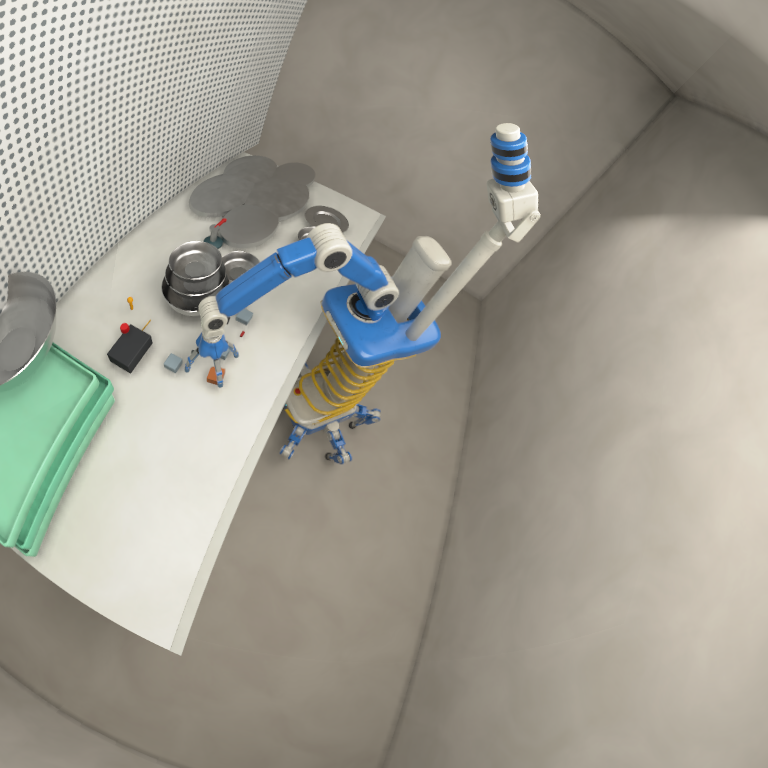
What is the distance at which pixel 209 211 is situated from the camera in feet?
4.509

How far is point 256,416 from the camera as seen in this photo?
1.098 meters

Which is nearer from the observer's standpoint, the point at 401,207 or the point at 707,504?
the point at 707,504

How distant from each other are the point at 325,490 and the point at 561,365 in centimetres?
150.5

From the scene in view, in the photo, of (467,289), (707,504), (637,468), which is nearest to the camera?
(707,504)

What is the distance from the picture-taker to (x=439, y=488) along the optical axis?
2240 mm

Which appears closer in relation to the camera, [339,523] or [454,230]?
[339,523]

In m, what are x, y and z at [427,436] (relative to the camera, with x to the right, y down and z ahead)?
(0.297, 0.359, 2.392)

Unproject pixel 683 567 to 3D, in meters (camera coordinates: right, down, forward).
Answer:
(0.916, 0.561, 0.705)

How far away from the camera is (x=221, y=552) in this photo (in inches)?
60.28

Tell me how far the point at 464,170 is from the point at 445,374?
65.41 inches

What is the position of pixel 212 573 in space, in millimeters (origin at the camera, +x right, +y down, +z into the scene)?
(-860, 950, 1459)

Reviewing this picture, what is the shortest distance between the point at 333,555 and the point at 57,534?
139.9 centimetres

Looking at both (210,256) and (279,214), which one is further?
(279,214)

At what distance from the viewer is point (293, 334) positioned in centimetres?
130.3

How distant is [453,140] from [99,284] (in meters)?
2.518

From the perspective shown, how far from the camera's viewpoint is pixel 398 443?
2.272 meters

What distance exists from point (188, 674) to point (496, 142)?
233.3 centimetres

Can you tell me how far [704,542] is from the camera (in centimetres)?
67.9

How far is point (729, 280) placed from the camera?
2.879ft

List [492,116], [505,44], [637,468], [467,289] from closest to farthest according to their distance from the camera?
[637,468]
[505,44]
[492,116]
[467,289]

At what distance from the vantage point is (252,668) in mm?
1290

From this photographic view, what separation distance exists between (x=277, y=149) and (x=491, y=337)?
2527 millimetres
